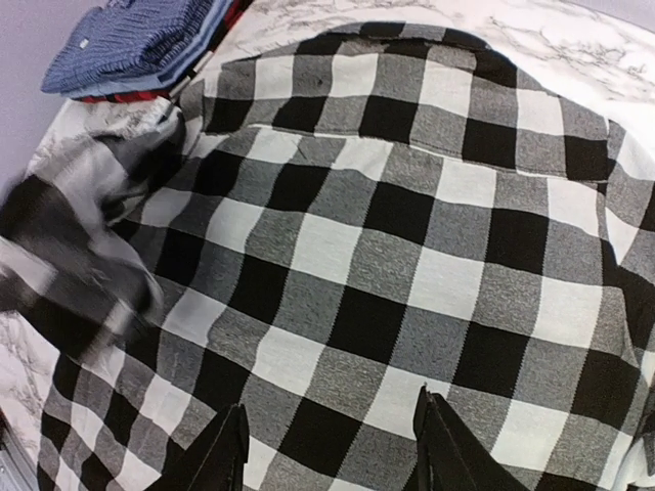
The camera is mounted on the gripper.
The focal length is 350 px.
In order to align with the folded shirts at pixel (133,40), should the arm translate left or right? Left
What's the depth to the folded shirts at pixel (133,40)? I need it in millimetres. 304mm
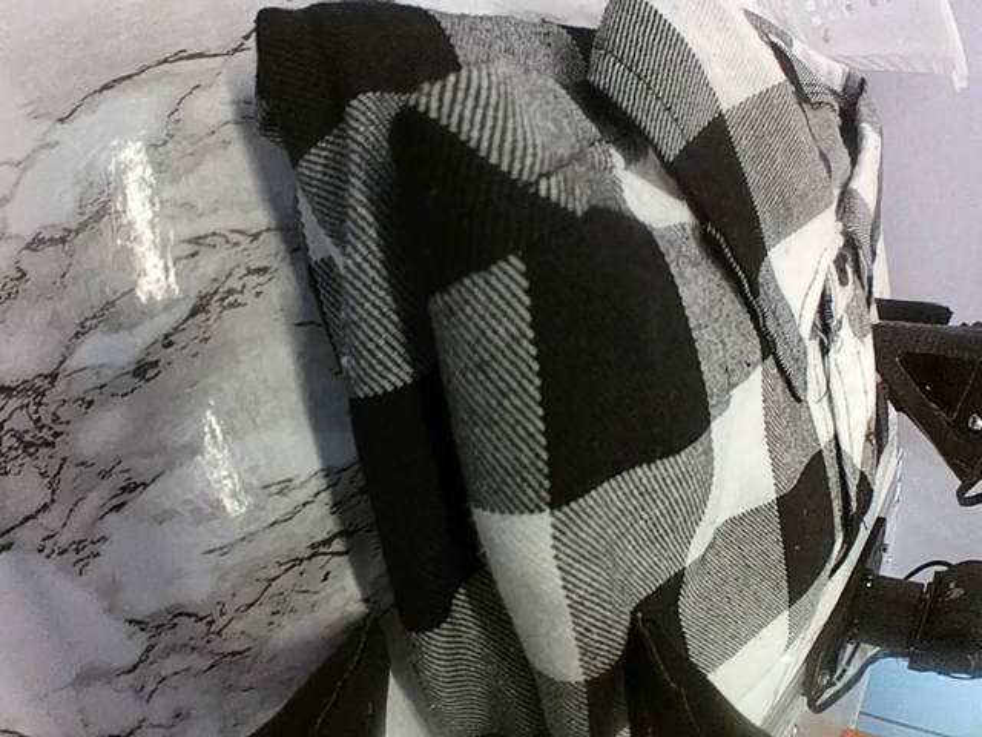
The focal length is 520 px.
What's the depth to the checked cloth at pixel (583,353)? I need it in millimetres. 64mm
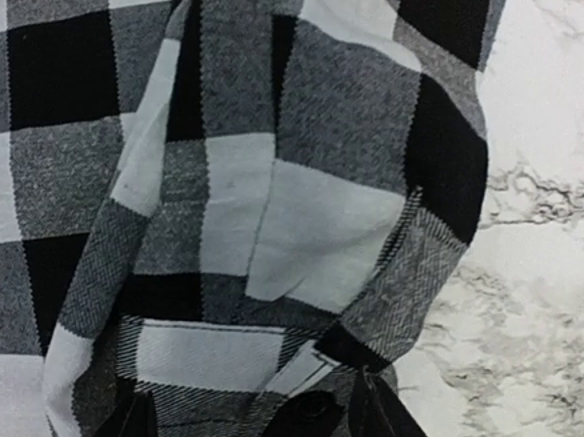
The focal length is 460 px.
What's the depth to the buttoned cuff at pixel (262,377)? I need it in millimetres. 124mm
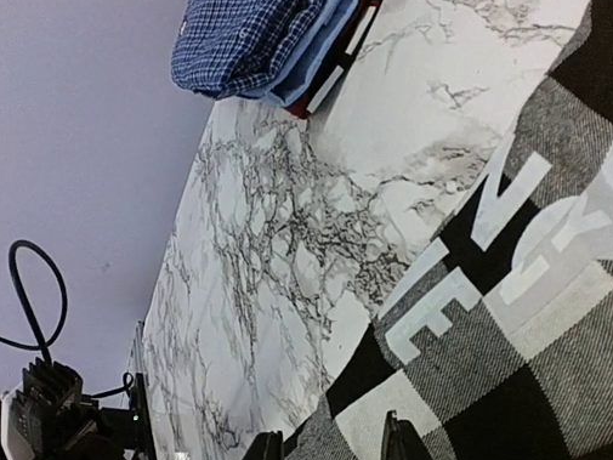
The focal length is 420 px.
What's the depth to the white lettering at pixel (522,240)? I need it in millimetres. 112mm
